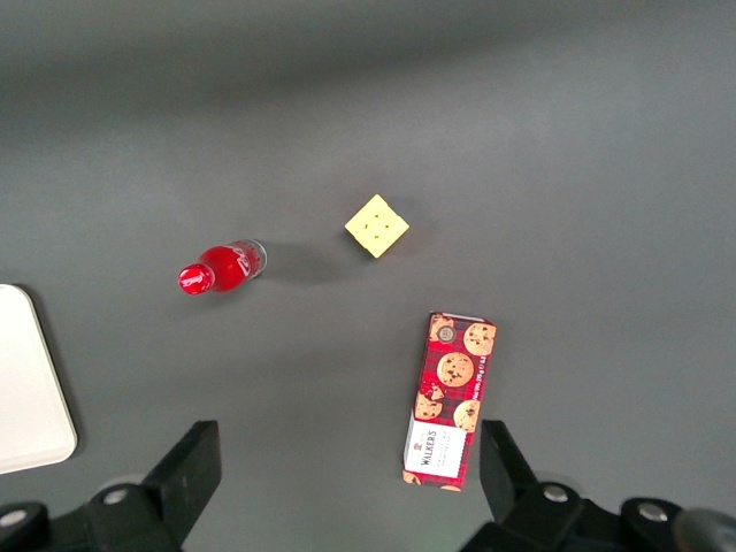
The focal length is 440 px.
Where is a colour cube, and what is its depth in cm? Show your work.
Pixel: (378, 225)
Edge pixels: (359, 244), (392, 211)
Apparent span = √((392 − 359)² + (244 − 211)²) = 47 px
True span ≈ 5.7 cm
Depth = focal length × true span / apparent span = 440 × 5.7 / 47 = 53.4 cm
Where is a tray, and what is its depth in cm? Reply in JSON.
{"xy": [29, 385], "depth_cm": 62.6}
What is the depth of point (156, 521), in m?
0.102
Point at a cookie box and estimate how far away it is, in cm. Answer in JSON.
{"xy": [449, 398], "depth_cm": 59.1}
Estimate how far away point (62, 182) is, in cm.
58.7
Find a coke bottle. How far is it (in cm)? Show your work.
Pixel: (221, 265)
Edge pixels: (216, 246), (228, 291)
Apparent span = √((228 − 216)² + (291 − 246)²) = 47 px
True span ≈ 5.3 cm
Depth = focal length × true span / apparent span = 440 × 5.3 / 47 = 49.6 cm
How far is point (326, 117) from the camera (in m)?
0.575
